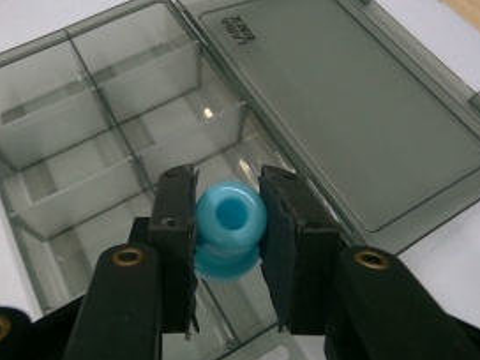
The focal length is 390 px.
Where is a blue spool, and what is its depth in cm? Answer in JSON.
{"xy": [232, 210], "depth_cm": 9.7}
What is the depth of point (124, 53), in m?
0.252
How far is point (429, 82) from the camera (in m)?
0.247
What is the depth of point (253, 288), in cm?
19.8
